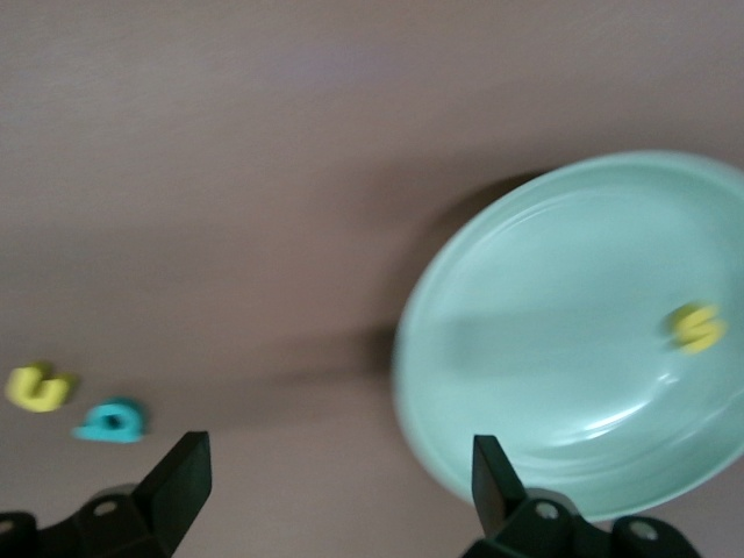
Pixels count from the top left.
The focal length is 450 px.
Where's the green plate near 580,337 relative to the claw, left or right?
right
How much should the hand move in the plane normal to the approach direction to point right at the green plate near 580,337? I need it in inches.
right: 4.7 and up: 0.8
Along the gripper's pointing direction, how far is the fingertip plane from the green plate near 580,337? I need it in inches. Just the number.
2.9
